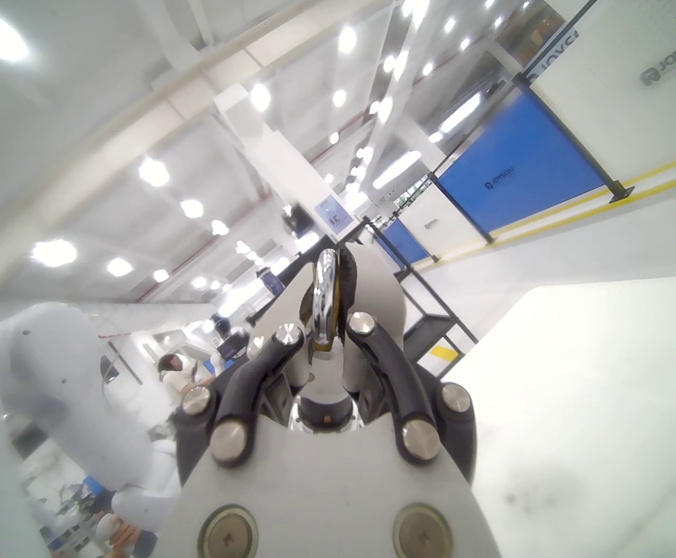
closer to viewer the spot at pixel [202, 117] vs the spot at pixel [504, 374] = the spot at pixel [504, 374]
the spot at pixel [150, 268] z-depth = 5.00 m
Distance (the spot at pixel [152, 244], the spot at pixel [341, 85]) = 4.40 m
